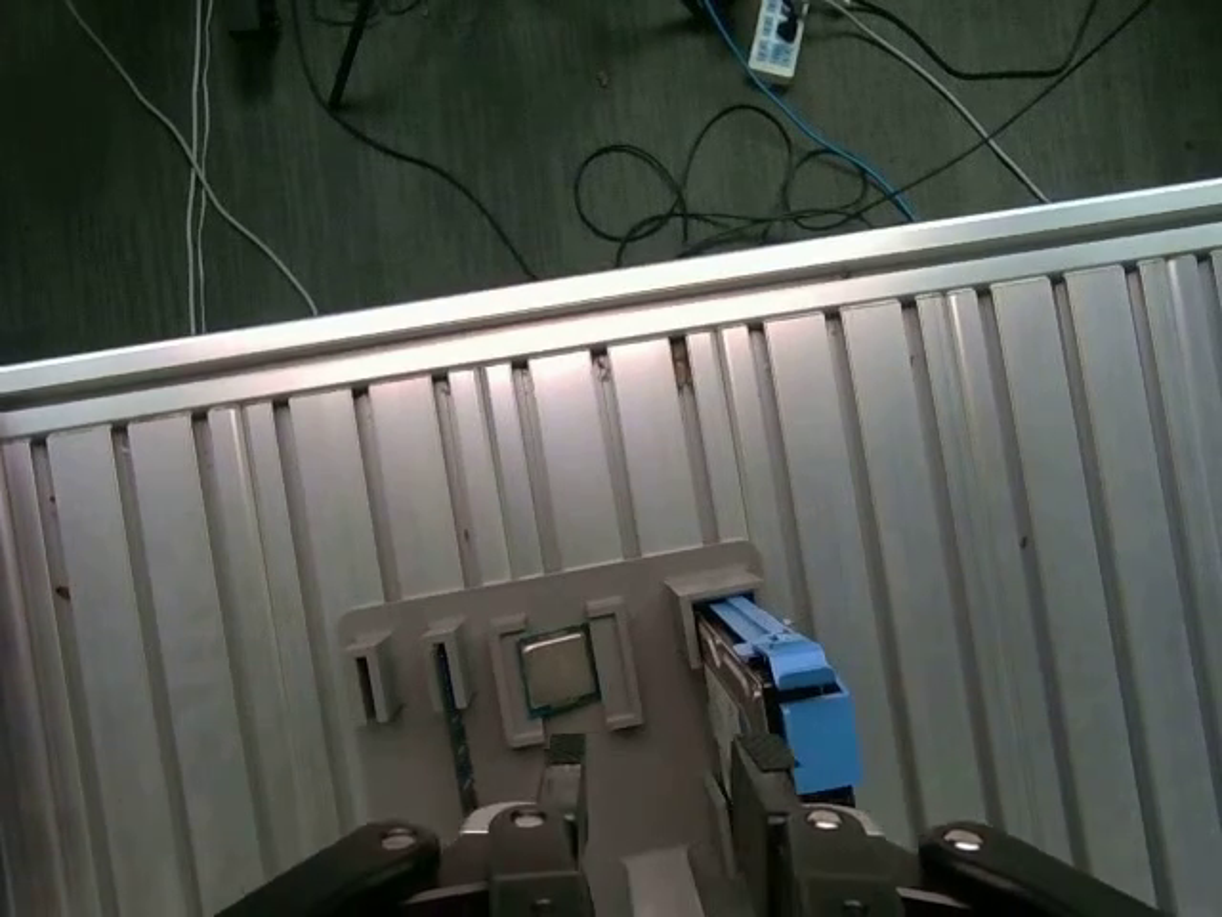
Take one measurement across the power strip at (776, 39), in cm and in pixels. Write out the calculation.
Physical span ≈ 7.3 cm
Edge pixels: (755, 35), (800, 44)
Apparent span = √((800 - 755)² + (44 - 35)²) = 46 px
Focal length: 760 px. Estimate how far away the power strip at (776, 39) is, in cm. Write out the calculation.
Depth = focal length × physical span / apparent span = 760 × 7.3 / 46 = 120.6 cm
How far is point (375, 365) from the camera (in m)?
0.371
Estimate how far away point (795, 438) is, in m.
0.378
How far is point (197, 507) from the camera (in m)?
0.367
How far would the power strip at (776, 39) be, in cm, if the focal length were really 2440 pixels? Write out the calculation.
Depth = focal length × physical span / apparent span = 2440 × 7.3 / 46 = 387.2 cm
